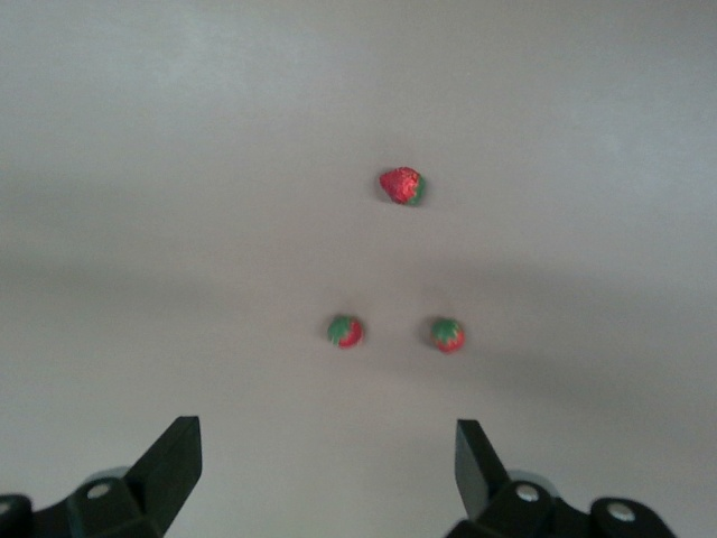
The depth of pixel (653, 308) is 16.0 inches.
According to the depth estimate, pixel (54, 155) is 15.4 inches from the camera.
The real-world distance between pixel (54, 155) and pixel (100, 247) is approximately 3.6 inches.
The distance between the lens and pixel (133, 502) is 4.2 inches.
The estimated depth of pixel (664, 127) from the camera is 14.3 inches.
